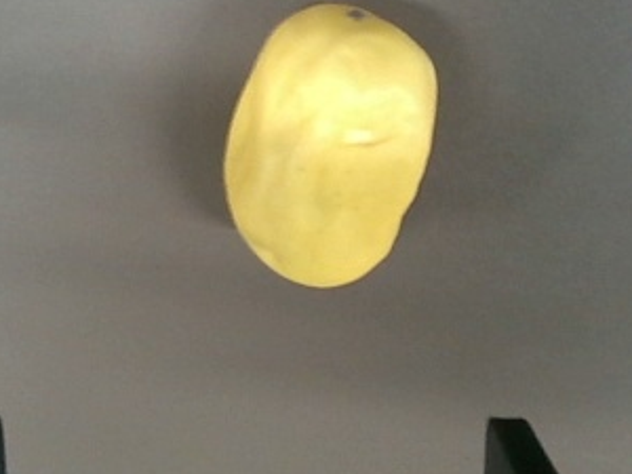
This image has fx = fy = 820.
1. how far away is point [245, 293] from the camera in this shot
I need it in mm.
~299mm
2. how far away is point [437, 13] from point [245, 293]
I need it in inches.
~4.8in
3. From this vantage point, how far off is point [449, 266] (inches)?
~11.6in
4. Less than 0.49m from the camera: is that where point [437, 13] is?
yes
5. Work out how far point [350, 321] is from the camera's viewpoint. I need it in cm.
~30.7cm
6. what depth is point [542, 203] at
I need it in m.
~0.283m
